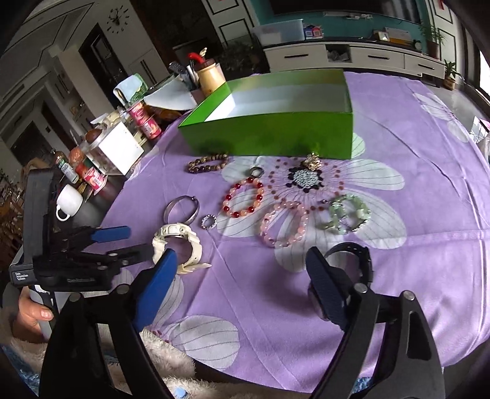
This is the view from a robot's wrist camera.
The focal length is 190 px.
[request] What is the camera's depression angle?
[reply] 48 deg
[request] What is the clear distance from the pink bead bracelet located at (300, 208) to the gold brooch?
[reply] 5.4 centimeters
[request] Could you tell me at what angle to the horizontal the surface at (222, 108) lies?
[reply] 88 deg
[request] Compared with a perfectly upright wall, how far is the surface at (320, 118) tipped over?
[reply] 1 deg
